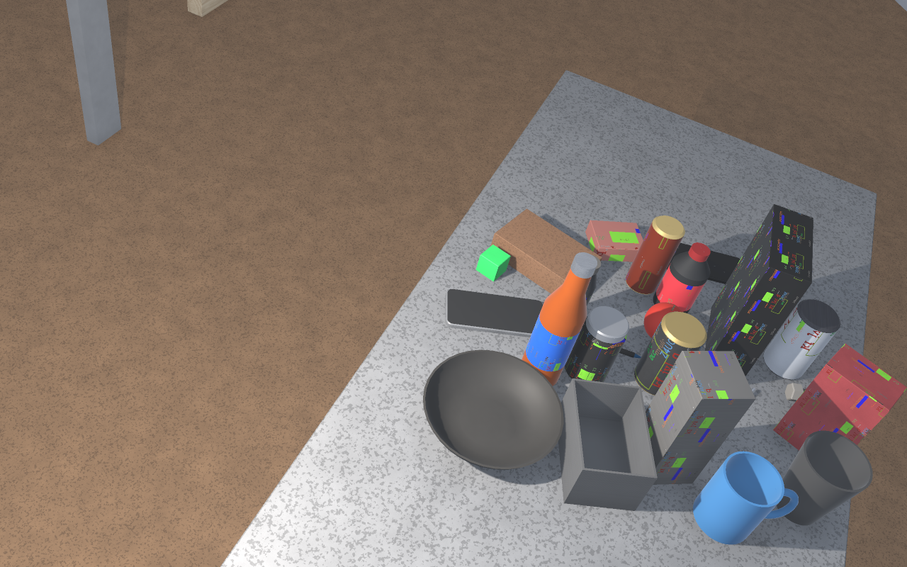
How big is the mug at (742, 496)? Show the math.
Physical size ≈ 12.3 cm
Edge pixels: (702, 530), (777, 469)
Apparent size = sqrt((777 - 702)^2 + (530 - 469)^2) = 97 px
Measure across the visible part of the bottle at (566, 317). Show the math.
Physical size ≈ 5.8 cm
Edge pixels: (542, 307), (582, 325)
Apparent size = sqrt((582 - 542)^2 + (325 - 307)^2) = 44 px
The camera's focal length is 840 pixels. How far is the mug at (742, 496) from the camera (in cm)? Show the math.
Distance from the camera = focal length * physical size / apparent size = 840 * 12.3 / 97 = 106.5 cm
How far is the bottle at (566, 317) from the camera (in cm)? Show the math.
Distance from the camera = focal length * physical size / apparent size = 840 * 5.8 / 44 = 110.7 cm
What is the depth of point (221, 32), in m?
3.166
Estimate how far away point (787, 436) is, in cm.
122.1
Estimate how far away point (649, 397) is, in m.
1.234
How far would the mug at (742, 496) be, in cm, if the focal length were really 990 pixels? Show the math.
Distance from the camera = focal length * physical size / apparent size = 990 * 12.3 / 97 = 125.5 cm
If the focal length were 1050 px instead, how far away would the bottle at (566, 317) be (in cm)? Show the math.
Distance from the camera = focal length * physical size / apparent size = 1050 * 5.8 / 44 = 138.4 cm
